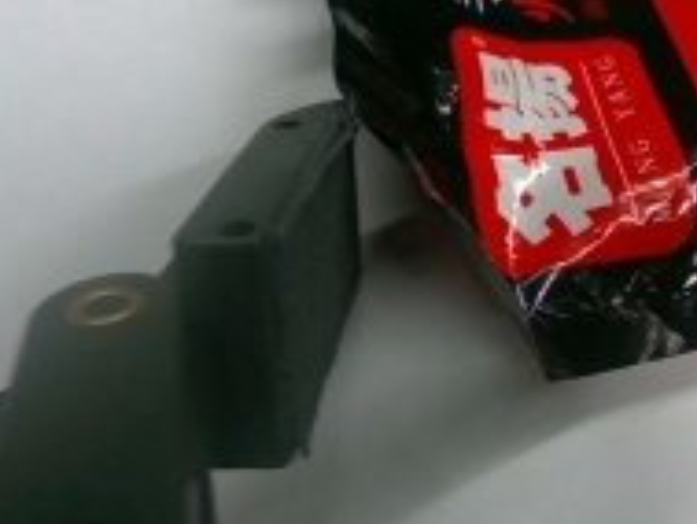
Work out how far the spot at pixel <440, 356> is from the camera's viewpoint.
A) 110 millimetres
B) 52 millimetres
A) 110 millimetres
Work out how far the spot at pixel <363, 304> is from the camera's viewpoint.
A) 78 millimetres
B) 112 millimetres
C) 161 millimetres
B) 112 millimetres
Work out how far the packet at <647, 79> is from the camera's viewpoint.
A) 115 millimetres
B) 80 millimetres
A) 115 millimetres
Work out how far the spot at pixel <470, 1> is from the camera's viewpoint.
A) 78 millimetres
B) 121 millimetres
B) 121 millimetres
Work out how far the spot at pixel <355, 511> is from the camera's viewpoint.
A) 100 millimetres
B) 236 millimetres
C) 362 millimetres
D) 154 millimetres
A) 100 millimetres
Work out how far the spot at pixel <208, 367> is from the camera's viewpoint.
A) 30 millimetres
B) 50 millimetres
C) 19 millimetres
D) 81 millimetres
D) 81 millimetres
